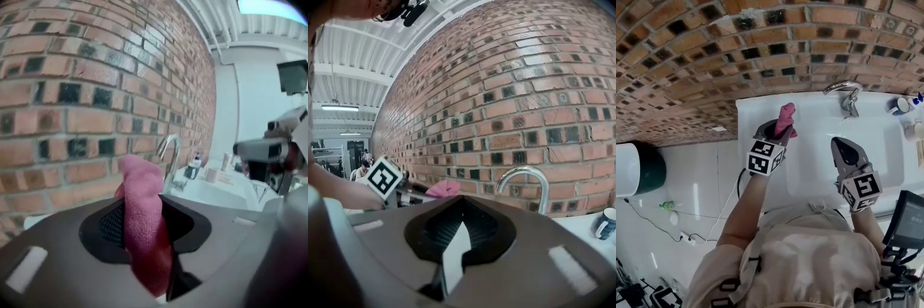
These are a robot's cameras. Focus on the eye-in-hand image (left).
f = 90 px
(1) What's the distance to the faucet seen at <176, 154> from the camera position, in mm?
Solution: It's about 356 mm away.
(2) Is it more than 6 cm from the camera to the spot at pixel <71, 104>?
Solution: yes
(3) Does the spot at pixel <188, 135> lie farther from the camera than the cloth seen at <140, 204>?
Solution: yes
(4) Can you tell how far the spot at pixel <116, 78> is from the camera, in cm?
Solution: 18.4 cm or so.
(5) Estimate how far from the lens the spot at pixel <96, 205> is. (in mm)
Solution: 62 mm.
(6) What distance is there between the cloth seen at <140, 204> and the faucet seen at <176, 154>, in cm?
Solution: approx 30.5 cm
